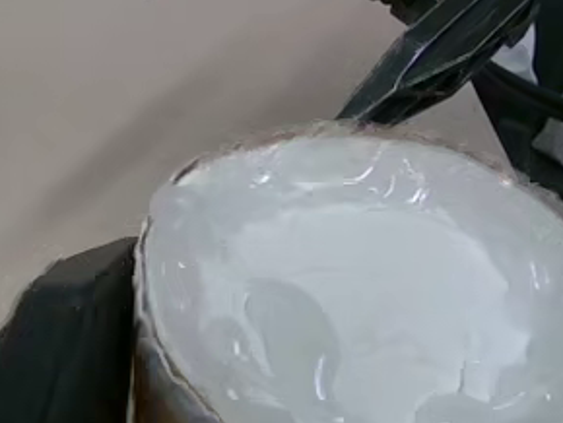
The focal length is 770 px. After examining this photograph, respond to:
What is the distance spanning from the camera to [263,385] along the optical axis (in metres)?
0.07

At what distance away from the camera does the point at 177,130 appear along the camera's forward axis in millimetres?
335

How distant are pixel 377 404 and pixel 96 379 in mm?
27

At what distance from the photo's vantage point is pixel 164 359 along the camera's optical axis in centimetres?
7.4

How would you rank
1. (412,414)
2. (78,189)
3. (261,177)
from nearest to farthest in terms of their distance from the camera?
(412,414) → (261,177) → (78,189)

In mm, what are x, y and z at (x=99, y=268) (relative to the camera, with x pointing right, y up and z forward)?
(-20, -6, 87)

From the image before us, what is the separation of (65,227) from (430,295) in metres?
0.21

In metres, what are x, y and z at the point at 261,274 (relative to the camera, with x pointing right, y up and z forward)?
(-0.002, -0.007, 0.084)

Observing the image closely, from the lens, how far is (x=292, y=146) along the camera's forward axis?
10.0 centimetres

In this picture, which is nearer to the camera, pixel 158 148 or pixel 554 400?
pixel 554 400

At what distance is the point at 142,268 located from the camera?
3.25 inches

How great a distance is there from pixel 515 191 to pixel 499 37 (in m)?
0.11

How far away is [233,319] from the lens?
3.10 inches

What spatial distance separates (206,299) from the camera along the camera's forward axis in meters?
0.08

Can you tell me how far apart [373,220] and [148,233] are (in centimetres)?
2.7

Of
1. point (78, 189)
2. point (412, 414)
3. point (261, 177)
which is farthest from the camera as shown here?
point (78, 189)

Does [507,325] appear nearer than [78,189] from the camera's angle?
Yes

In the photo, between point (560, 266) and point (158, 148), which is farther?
point (158, 148)

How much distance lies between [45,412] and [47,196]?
0.764ft

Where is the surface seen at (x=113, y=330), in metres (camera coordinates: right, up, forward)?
(-0.018, -0.013, 0.083)

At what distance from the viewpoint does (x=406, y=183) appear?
0.10 m

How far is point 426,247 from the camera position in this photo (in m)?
0.09
